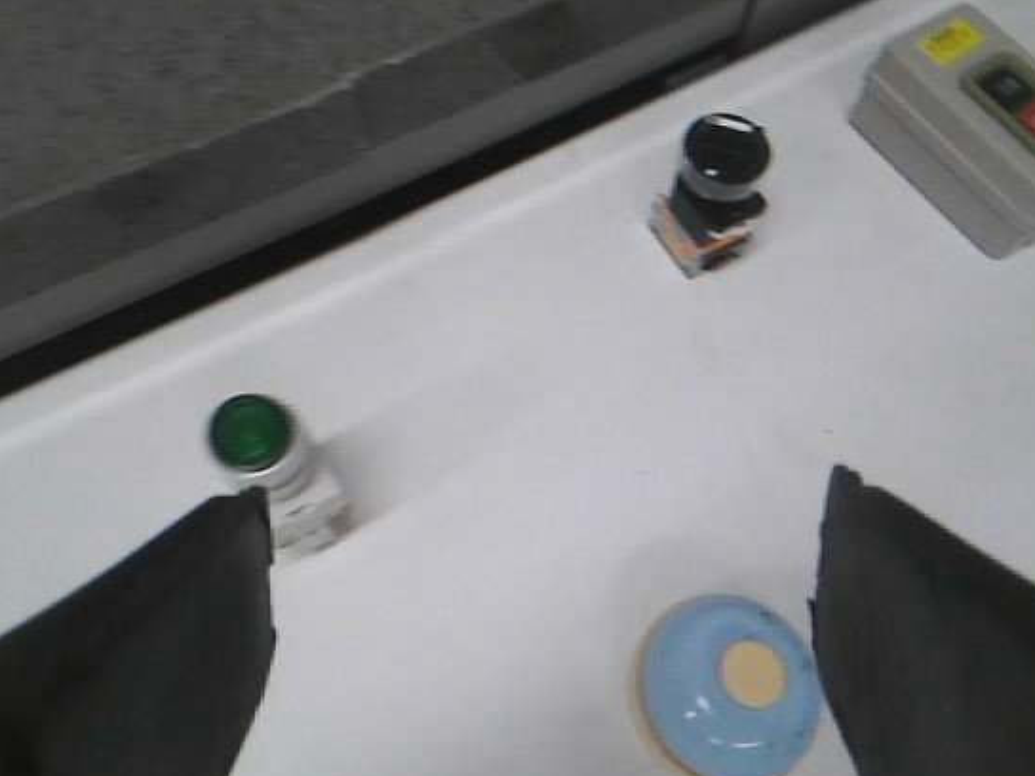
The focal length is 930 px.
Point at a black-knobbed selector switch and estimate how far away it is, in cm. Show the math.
Location: (727, 153)
Edge pixels: (715, 240), (725, 113)
Size in pixels = sqrt((725 - 715)^2 + (240 - 113)^2) = 127 px
Physical size ≈ 5.0 cm
Distance = focal length * physical size / size in pixels = 930 * 5.0 / 127 = 36.6 cm
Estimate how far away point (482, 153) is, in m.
0.427
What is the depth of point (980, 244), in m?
0.421
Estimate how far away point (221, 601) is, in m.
0.099
